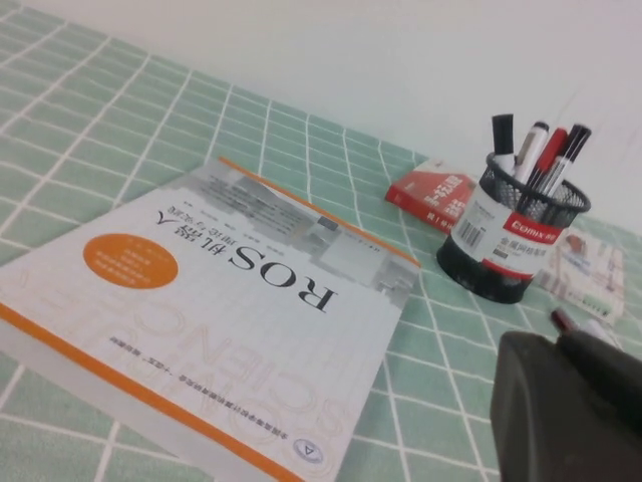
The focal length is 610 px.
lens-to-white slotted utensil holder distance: White slotted utensil holder not found
